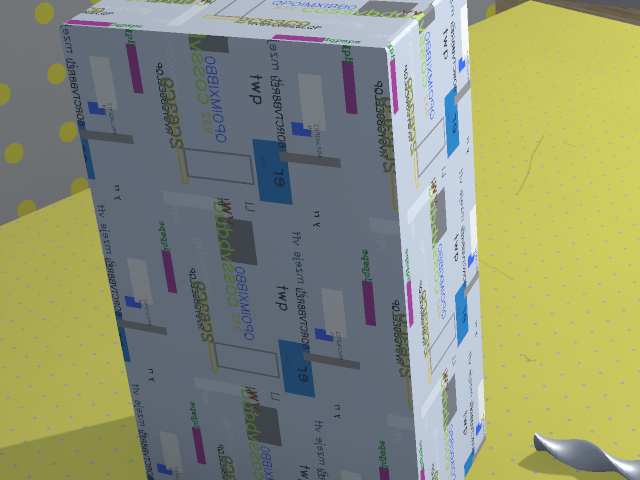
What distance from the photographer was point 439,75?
364mm

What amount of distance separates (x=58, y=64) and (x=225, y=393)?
12.10 inches

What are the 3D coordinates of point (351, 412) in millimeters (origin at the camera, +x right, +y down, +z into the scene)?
(9, 50, 390)

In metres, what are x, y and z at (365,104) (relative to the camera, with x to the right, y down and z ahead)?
(0.011, -0.034, 0.338)

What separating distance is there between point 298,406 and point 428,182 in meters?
0.080

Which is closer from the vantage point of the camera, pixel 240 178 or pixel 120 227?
pixel 240 178

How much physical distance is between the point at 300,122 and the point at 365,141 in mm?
18

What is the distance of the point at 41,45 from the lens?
2.154 feet

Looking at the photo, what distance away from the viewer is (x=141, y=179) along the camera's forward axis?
382 mm

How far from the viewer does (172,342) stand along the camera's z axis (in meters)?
0.407

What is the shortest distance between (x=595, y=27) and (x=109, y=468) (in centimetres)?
44.3

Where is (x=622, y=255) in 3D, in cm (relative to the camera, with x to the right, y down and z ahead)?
(12.3, 0.6, 54.9)

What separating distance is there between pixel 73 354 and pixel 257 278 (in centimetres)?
16.5

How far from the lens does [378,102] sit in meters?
0.336

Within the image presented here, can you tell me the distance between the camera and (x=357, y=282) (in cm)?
36.6

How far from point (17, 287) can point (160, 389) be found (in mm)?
174

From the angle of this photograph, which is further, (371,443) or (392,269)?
(371,443)

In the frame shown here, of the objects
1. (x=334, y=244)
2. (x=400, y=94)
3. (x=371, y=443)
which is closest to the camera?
(x=400, y=94)

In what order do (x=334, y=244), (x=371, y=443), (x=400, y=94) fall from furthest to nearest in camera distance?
(x=371, y=443)
(x=334, y=244)
(x=400, y=94)

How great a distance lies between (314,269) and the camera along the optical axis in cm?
37.1

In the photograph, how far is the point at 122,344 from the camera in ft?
1.369

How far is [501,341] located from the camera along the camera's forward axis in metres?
0.502
